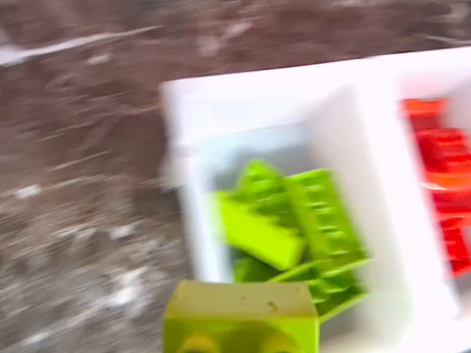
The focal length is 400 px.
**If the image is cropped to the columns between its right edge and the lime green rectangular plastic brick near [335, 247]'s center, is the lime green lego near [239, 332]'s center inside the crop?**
no

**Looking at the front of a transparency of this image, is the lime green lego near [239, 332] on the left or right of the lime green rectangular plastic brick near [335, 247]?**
left

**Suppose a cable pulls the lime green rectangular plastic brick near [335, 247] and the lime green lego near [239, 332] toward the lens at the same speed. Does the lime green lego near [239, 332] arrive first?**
yes

